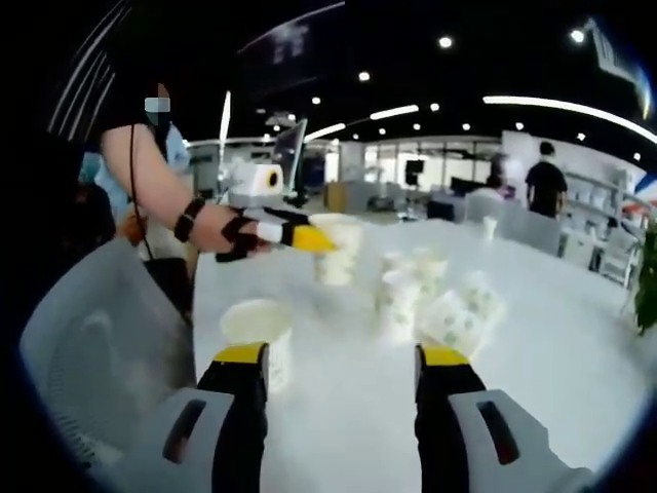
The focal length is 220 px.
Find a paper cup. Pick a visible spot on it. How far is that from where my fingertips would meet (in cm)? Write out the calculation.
Where the fingertips would meet: pixel (357, 338), depth ≈ 12.8 cm
Paper cup: pixel (336, 266), depth ≈ 27.0 cm
Forward = object depth − fingertip depth = 27.0 − 12.8 = 14.2 cm
Right of the fingertips ≈ -1.6 cm
Down from the fingertips ≈ -3.5 cm
Total distance = √(forward² + right² + down²) = √(14.2² + (-1.6)² + (-3.5)²) = 14.7 cm
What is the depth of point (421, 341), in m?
0.268
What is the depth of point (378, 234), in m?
0.795
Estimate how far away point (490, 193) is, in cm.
184.3
